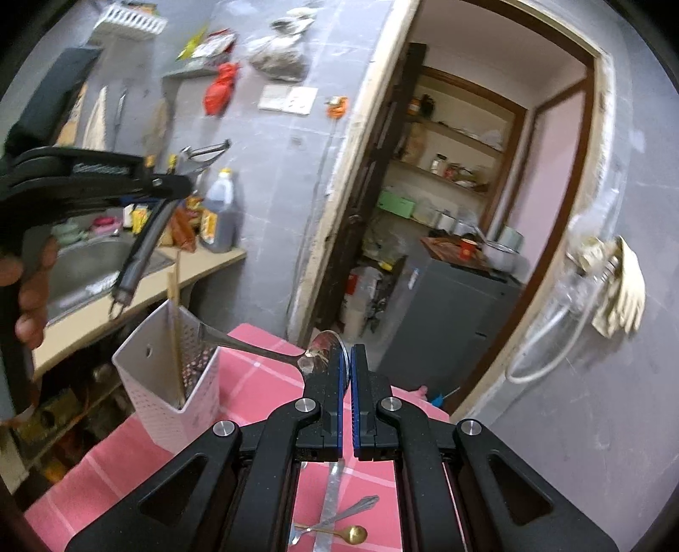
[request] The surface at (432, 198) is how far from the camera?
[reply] 72.6 in
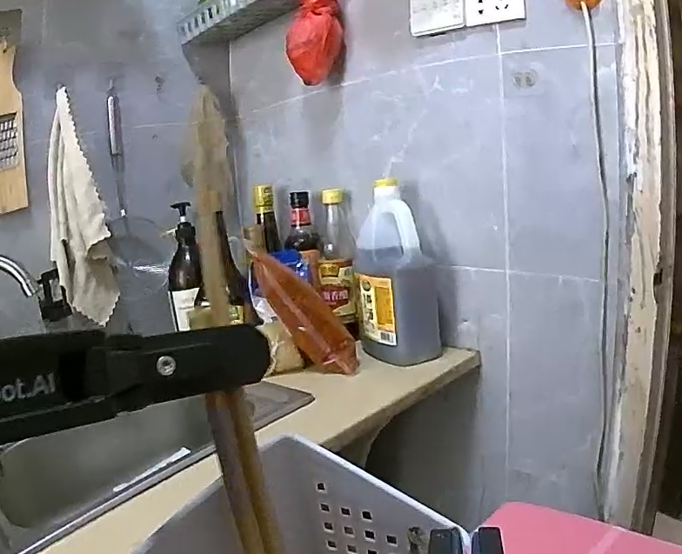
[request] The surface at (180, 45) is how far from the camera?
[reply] 37.4 in
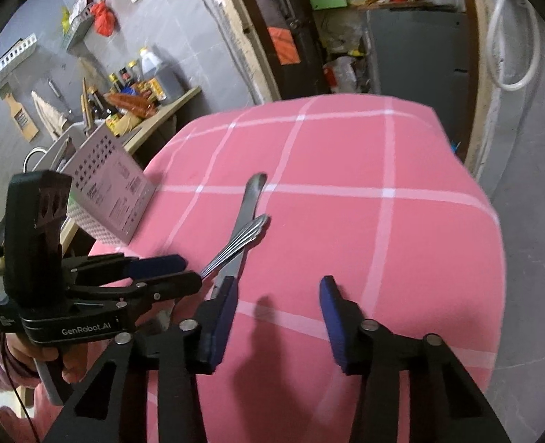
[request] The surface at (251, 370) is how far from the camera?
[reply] 4.5 in
